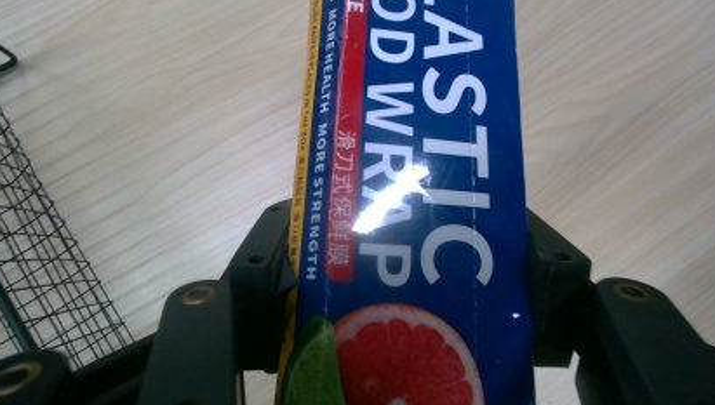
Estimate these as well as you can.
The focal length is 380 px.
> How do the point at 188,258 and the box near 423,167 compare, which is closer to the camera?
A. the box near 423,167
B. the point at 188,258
A. the box near 423,167
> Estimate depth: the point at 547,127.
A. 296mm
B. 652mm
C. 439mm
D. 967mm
A. 296mm
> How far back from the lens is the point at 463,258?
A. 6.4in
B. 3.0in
B. 3.0in
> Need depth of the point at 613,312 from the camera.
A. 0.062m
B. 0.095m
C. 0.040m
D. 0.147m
A. 0.062m
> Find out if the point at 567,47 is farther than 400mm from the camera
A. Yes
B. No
B. No
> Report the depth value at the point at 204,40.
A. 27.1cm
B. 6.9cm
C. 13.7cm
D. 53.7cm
A. 27.1cm
